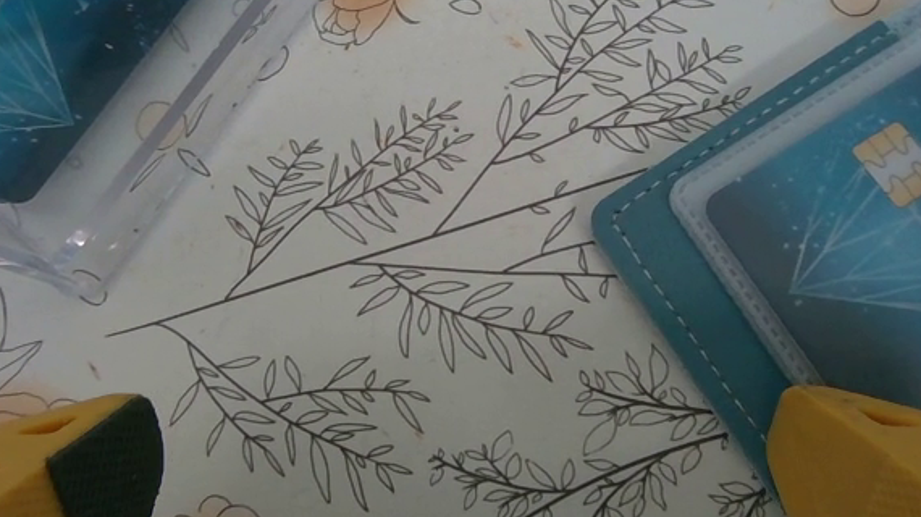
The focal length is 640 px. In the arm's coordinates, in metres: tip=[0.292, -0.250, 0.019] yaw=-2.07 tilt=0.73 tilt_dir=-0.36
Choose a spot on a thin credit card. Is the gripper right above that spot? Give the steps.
Thin credit card: at (850, 226)
Where the gripper would land: (473, 417)
Offset right in the picture ≈ 0.059 m
Offset up in the picture ≈ 0.028 m
Picture right, in the arm's axes = (cos(yaw), sin(yaw)) = (cos(-2.07), sin(-2.07)) = (-0.479, -0.878)
Picture up, in the arm's axes = (-sin(yaw), cos(yaw)) = (0.878, -0.479)
Move = offset right × picture right + offset up × picture up = 0.059 × (-0.479, -0.878) + 0.028 × (0.878, -0.479) = (-0.004, -0.065) m
Target = tip + move = (0.292, -0.250) + (-0.004, -0.065) = (0.288, -0.315) m
Distance to move = √((-0.004)² + (-0.065)²) = 0.065 m
Lined up (within 0.02 m)? 0.065 ≥ 0.02, so no
